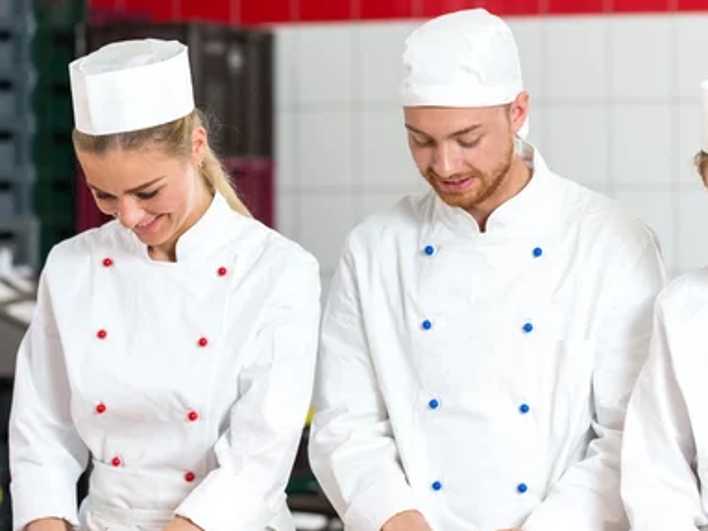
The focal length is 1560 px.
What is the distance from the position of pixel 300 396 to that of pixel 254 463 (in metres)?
0.12

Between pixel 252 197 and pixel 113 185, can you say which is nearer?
pixel 113 185

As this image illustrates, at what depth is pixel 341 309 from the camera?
2463 millimetres

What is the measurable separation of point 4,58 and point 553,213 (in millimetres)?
2821

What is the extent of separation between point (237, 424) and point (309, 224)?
117 inches

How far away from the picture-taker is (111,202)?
225 centimetres

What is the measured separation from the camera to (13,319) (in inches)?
176

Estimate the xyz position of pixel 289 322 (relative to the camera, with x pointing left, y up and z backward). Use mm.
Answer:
(95, -84, -2288)

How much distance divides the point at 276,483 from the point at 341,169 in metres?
2.98

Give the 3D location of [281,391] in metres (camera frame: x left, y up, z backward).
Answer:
(0.10, -0.18, -2.25)

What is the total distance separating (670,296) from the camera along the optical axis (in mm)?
2206

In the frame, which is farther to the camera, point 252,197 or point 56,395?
point 252,197

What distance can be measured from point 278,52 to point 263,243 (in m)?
2.94

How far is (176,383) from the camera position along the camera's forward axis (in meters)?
2.28

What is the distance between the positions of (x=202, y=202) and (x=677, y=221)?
284cm

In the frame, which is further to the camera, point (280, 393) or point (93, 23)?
point (93, 23)

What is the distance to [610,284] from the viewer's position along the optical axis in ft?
7.66

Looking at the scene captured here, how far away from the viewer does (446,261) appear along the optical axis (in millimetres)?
2398

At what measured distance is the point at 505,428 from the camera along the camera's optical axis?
2311 millimetres

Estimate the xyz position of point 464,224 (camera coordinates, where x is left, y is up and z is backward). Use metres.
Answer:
(-0.17, 0.06, -2.39)

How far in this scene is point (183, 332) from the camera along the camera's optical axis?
7.60 ft
